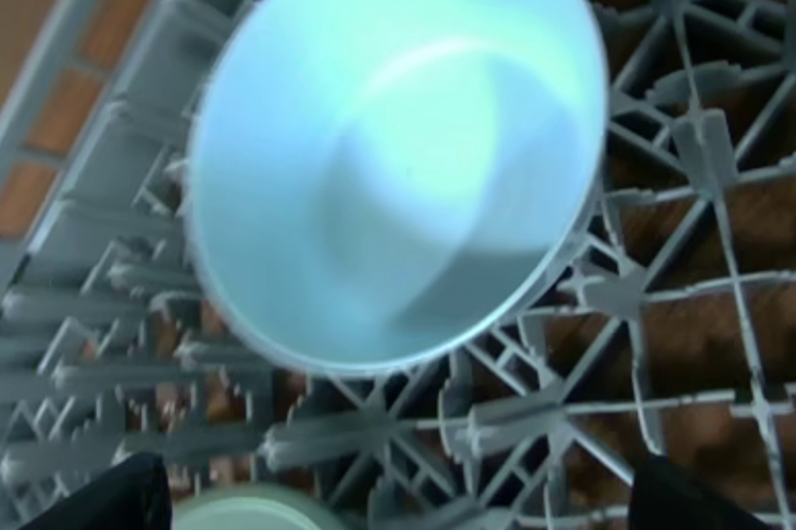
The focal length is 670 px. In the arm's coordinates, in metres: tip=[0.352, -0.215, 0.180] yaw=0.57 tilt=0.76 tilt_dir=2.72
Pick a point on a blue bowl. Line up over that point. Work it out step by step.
Blue bowl: at (396, 140)
Where the gripper would land: (613, 412)
Offset right in the image ≈ -0.052 m
Offset up in the image ≈ 0.088 m
Image right, in the arm's axes = (cos(yaw), sin(yaw)) = (cos(0.57), sin(0.57)) = (0.842, 0.540)
Image up, in the arm's axes = (-sin(yaw), cos(yaw)) = (-0.540, 0.842)
Move = offset right × image right + offset up × image up = -0.052 × (0.842, 0.540) + 0.088 × (-0.540, 0.842) = (-0.091, 0.046) m
Goal = tip + move = (0.352, -0.215) + (-0.091, 0.046) = (0.261, -0.169) m
Distance to move = √((-0.091)² + 0.046²) = 0.102 m
Lined up to begin with (within 0.02 m)? 0.102 ≥ 0.02, so no
